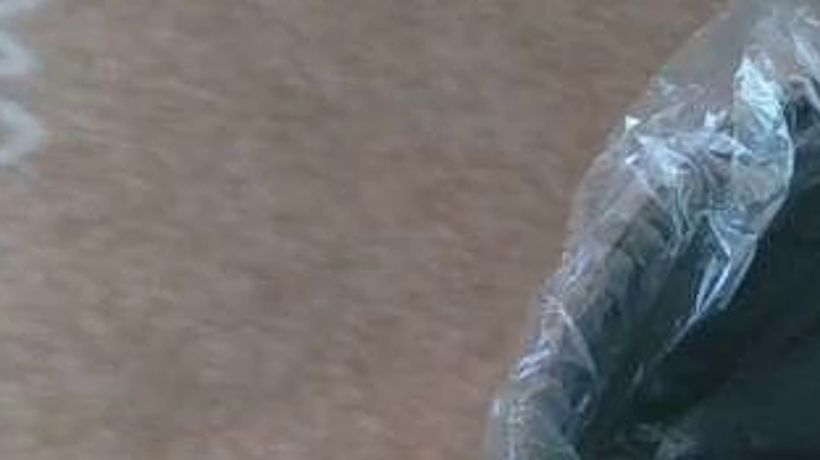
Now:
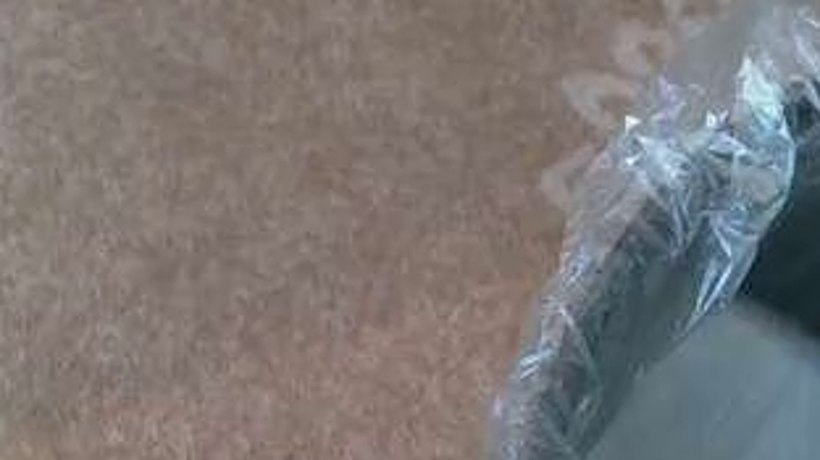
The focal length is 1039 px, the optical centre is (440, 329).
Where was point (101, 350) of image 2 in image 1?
[209, 367]
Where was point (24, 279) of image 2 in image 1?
[136, 292]
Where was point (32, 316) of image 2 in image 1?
[144, 329]
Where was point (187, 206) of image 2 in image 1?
[298, 229]
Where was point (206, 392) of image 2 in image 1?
[311, 415]
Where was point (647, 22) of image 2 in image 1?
hidden
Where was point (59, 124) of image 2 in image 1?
[175, 142]
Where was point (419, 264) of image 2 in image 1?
[524, 300]
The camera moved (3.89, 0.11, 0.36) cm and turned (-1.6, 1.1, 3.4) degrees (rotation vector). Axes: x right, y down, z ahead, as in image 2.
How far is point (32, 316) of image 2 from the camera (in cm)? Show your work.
Same point in image 1: (144, 329)
Lens distortion: small
Without the rotation = (144, 329) rotated by (1.6, -1.1, -3.4) degrees = (122, 318)
Disparity in x = 122 - 32 = 90 px
Pixels from centre = 122 - 440 = -318 px
Depth = (focal length * move right - pixels from centre * move ahead) / disparity = (1039 * 3.89 - (-318) * 0.36) / 90 = (4041.71 - (-114.48)) / 90 = 4156.19 / 90 = 46.2 cm
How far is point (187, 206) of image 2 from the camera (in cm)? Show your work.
Same point in image 1: (298, 229)
Lens distortion: small
Without the rotation = (298, 229) rotated by (1.6, -1.1, -3.4) degrees = (271, 209)
Disparity in x = 271 - 187 = 84 px
Pixels from centre = 271 - 440 = -169 px
Depth = (focal length * move right - pixels from centre * move ahead) / disparity = (1039 * 3.89 - (-169) * 0.36) / 84 = (4041.71 - (-60.84)) / 84 = 4102.55 / 84 = 48.8 cm
